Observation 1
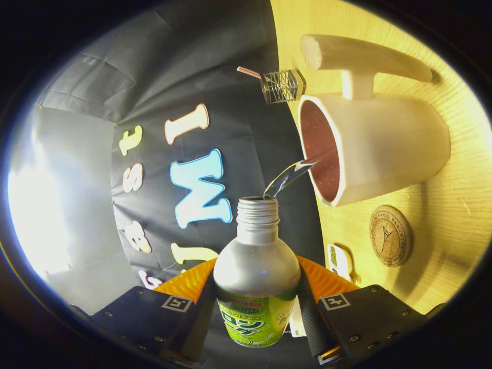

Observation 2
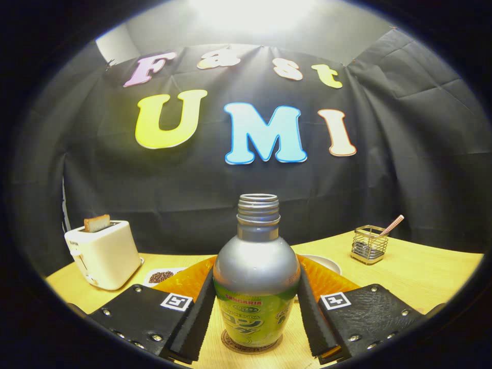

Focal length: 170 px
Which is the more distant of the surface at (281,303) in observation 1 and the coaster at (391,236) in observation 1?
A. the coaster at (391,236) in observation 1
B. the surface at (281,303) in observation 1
A
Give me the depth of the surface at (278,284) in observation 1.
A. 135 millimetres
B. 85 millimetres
B
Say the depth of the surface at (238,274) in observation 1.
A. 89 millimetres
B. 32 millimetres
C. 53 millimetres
A
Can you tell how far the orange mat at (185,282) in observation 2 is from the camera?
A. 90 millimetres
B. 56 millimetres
A
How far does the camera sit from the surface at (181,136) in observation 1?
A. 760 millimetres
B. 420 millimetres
A
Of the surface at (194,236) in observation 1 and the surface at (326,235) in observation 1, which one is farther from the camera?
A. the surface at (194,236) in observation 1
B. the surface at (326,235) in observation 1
A
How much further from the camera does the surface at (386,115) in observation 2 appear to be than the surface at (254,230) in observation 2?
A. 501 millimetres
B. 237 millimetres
A
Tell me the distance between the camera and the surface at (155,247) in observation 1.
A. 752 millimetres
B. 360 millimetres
A
